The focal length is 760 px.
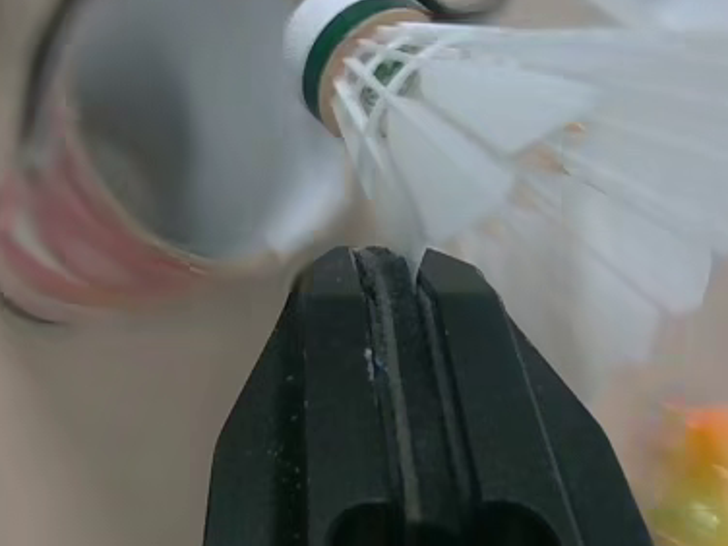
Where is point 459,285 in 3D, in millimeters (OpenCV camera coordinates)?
(10, 1, 80)

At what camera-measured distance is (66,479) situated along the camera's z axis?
234 millimetres

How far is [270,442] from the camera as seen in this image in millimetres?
65

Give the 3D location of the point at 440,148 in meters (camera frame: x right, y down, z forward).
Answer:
(0.010, -0.016, 0.097)

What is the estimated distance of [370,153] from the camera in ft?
0.35

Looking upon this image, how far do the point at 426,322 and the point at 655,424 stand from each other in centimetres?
41.9

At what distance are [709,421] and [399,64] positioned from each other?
0.39 m

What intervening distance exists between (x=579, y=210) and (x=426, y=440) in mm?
54

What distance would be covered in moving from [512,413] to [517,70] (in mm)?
49

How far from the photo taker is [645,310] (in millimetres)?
114

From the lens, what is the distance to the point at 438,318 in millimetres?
74

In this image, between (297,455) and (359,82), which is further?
(359,82)

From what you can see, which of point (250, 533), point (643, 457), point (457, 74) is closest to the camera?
point (250, 533)

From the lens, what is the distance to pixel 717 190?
101 millimetres

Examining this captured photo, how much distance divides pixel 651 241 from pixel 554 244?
0.043ft

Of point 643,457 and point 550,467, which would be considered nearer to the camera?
point 550,467

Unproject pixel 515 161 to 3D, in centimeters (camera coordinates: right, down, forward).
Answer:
(1.9, -1.4, 9.6)

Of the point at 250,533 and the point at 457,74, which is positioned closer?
the point at 250,533

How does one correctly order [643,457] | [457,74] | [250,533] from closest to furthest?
[250,533]
[457,74]
[643,457]

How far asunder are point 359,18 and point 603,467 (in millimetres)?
79

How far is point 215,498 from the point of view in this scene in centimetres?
6.2

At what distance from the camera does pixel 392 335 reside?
2.86 inches

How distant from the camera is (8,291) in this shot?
0.24 m
